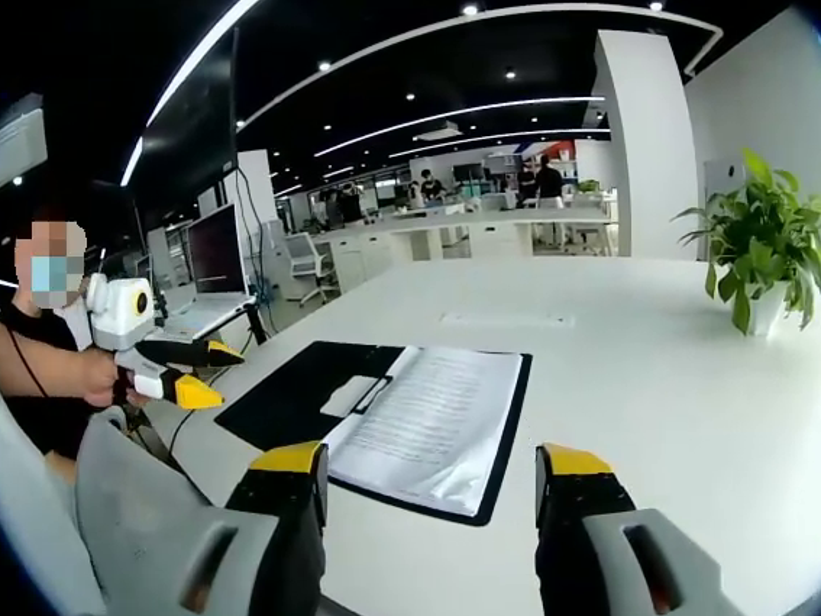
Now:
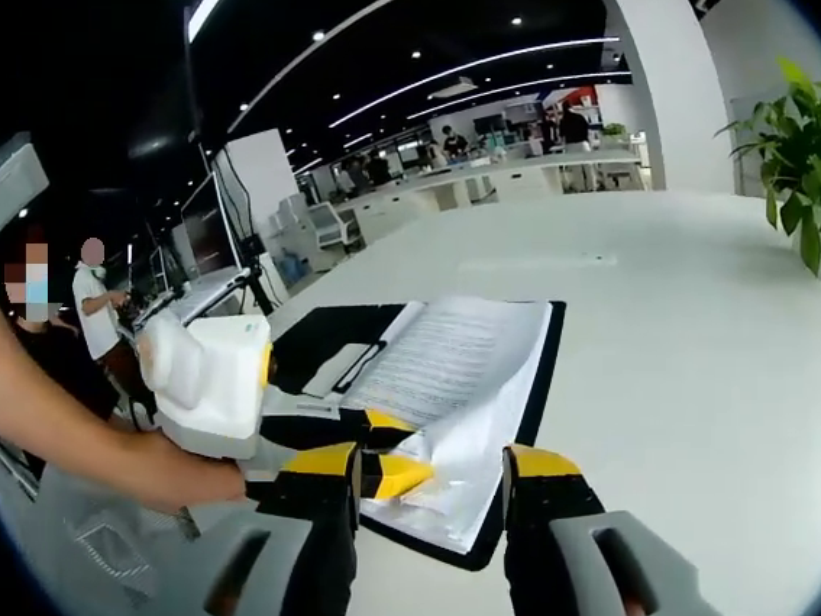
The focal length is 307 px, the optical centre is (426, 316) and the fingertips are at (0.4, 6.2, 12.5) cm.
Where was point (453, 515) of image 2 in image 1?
[459, 489]
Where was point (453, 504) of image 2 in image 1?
[460, 483]
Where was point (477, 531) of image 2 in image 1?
[480, 499]
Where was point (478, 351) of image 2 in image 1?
[467, 387]
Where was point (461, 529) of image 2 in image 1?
[467, 497]
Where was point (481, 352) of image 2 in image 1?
[469, 389]
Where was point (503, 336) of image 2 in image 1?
[486, 378]
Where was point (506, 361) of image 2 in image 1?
[488, 396]
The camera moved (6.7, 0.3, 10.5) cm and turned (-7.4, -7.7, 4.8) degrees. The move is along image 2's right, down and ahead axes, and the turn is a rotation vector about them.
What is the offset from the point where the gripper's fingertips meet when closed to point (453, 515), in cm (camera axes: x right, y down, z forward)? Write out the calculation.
Match in image 1: (459, 489)
Lens distortion: large, but it has little effect on this depth
Corrected for the turn = (459, 489) rotated by (7.4, 7.7, -4.8) degrees = (511, 439)
Disparity in y = 439 - 515 = -76 px
Pixels from centre = 439 - 316 = 123 px
Depth = (focal length · move down - pixels from centre · move ahead) / disparity = (307 · 0.3 - 123 · 10.5) / (-76) = (92.1 - 1291.5) / (-76) = -1199.4 / (-76) = 15.8 cm
Right of the camera ≈ 1.7 cm
Down from the camera ≈ 12.1 cm
From the fingertips = (right, down, depth) - fingertips = (1.7, 12.1, 15.8) - (0.4, 6.2, 12.5) = (1.3, 5.9, 3.3) cm
Would closing now pinch that exact spot? no
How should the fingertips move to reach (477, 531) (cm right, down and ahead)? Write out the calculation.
Match in image 1: (480, 499)
Lens distortion: large, but it has little effect on this depth
Corrected for the turn = (480, 499) rotated by (7.4, 7.7, -4.8) degrees = (532, 448)
Disparity in y = 448 - 531 = -83 px
Pixels from centre = 448 - 316 = 132 px
Depth = (focal length · move down - pixels from centre · move ahead) / disparity = (307 · 0.3 - 132 · 10.5) / (-83) = (92.1 - 1386) / (-83) = -1293.9 / (-83) = 15.6 cm
Right of the camera ≈ 3.2 cm
Down from the camera ≈ 13.4 cm
From the fingertips = (right, down, depth) - fingertips = (3.2, 13.4, 15.6) - (0.4, 6.2, 12.5) = (2.8, 7.2, 3.1) cm
Would closing now pinch that exact spot? no
